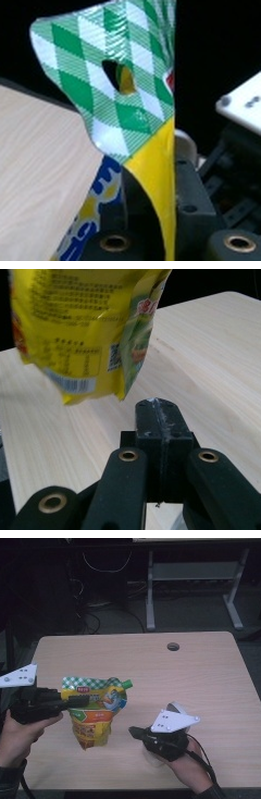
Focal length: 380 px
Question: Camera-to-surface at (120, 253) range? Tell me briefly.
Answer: That's 2.7in.

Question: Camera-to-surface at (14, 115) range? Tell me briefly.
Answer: That's 24.9in.

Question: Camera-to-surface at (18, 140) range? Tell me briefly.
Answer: That's 22.5in.

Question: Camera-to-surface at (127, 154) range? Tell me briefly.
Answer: That's 2.7in.

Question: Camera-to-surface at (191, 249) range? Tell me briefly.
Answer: That's 3.2in.

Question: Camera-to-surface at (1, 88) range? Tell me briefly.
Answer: That's 27.6in.

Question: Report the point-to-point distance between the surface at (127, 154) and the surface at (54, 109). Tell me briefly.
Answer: ~24.7in

